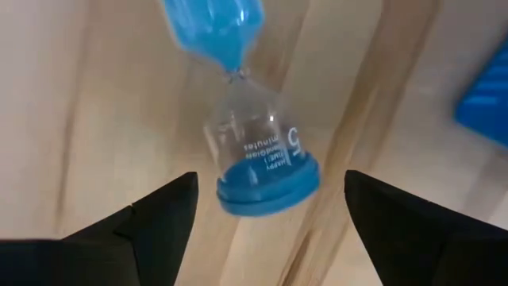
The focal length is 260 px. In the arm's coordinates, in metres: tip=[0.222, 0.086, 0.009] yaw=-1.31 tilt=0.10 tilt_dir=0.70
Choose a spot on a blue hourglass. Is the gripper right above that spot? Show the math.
Blue hourglass: at (250, 136)
Spot straight below the gripper: (277, 184)
Error right in the picture ≈ -0.011 m
Error up in the picture ≈ 0.021 m
Picture right, in the arm's axes = (cos(yaw), sin(yaw)) = (cos(-1.31), sin(-1.31)) = (0.258, -0.966)
Picture up, in the arm's axes = (-sin(yaw), cos(yaw)) = (0.966, 0.258)
Move = error right × picture right + error up × picture up = -0.011 × (0.258, -0.966) + 0.021 × (0.966, 0.258) = (0.017, 0.016) m
Goal = tip + move = (0.222, 0.086) + (0.017, 0.016) = (0.239, 0.102) m
Length of the move = √(0.017² + 0.016²) = 0.023 m
Lined up (within 0.02 m)? 0.023 ≥ 0.02, so no
